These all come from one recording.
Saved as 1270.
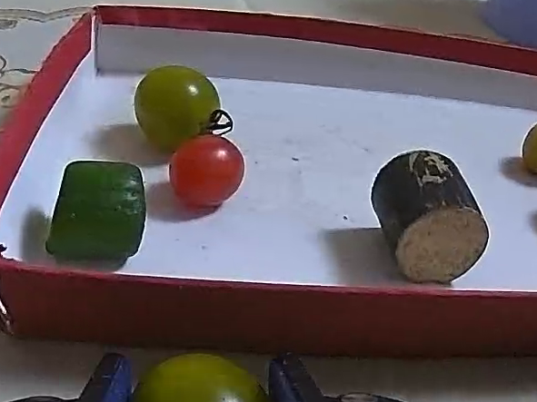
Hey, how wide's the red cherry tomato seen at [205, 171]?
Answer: about 2.9 centimeters
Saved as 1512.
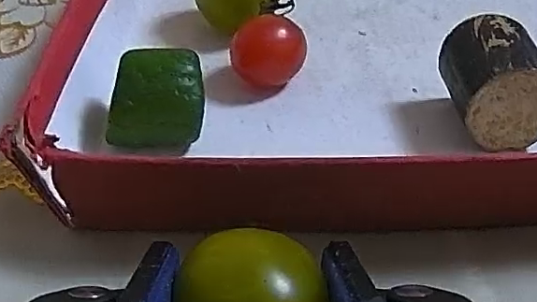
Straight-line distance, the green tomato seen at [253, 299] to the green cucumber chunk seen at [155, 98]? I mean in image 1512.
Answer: about 9.3 centimeters
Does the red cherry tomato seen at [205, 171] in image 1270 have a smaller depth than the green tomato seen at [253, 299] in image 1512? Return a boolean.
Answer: false
